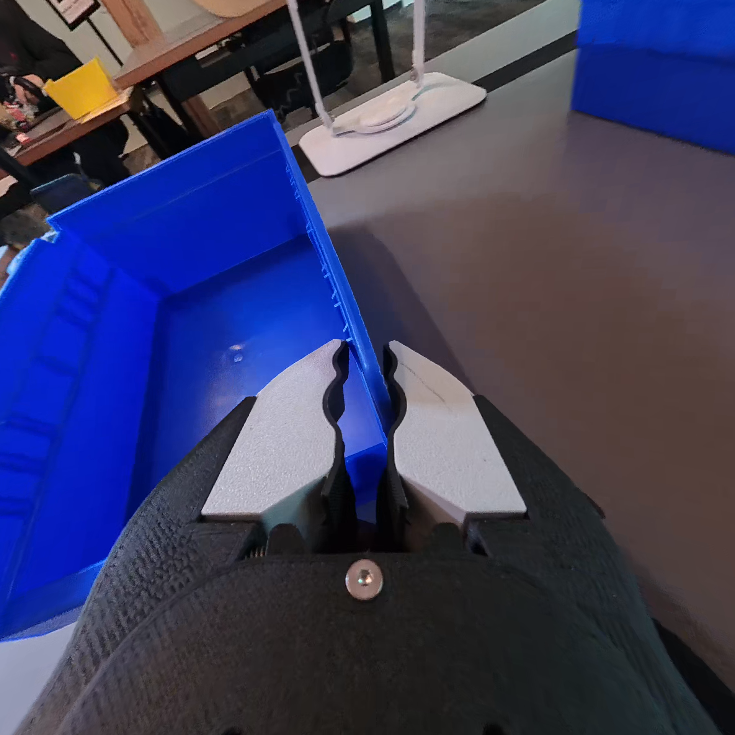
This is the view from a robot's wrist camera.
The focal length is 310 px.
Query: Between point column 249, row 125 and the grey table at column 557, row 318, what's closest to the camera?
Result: the grey table at column 557, row 318
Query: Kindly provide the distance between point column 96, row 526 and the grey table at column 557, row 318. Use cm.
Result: roughly 31.5 cm
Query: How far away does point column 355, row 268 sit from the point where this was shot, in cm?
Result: roughly 27.7 cm
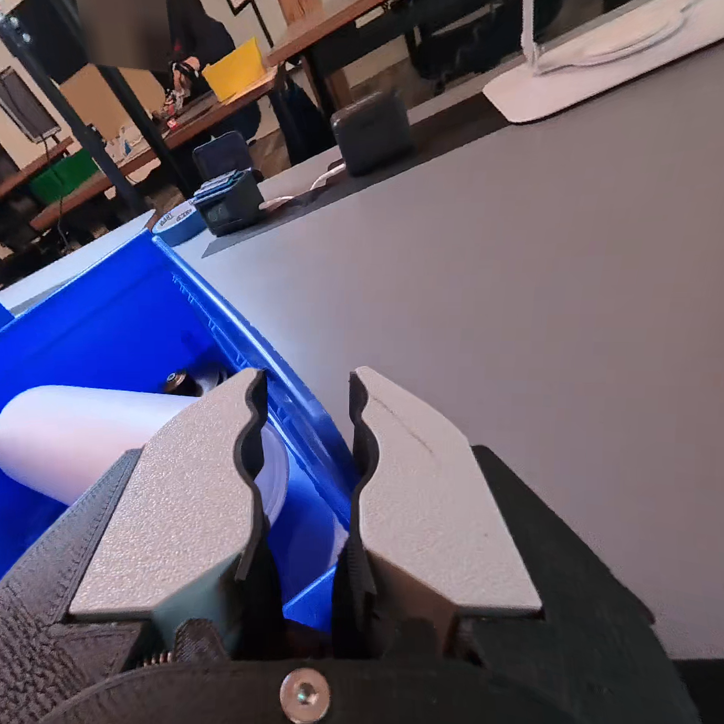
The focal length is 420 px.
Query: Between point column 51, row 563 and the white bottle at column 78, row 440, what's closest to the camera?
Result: point column 51, row 563
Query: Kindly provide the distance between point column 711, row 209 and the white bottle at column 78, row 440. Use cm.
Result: roughly 35.4 cm
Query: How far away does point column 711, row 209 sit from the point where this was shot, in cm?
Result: roughly 26.1 cm
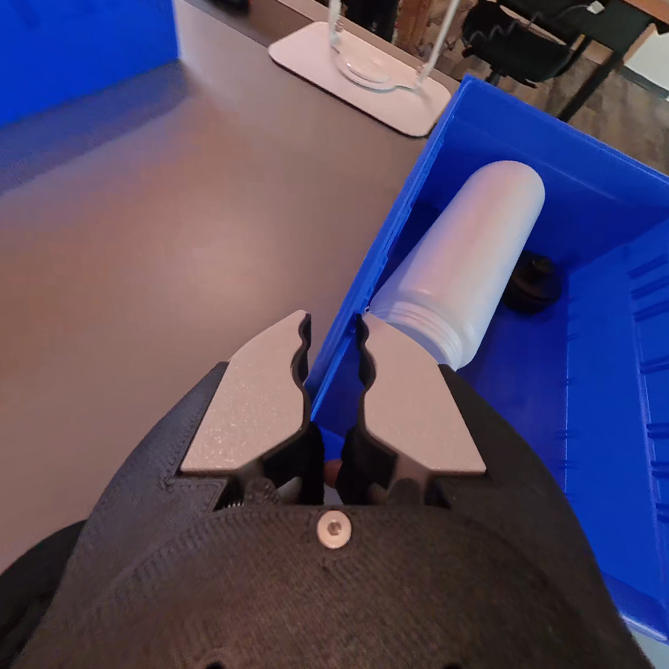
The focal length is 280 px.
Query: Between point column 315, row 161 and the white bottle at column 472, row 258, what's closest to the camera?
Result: the white bottle at column 472, row 258
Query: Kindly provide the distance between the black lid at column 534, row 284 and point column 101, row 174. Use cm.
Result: roughly 38.0 cm
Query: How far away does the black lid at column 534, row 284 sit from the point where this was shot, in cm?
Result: roughly 25.9 cm
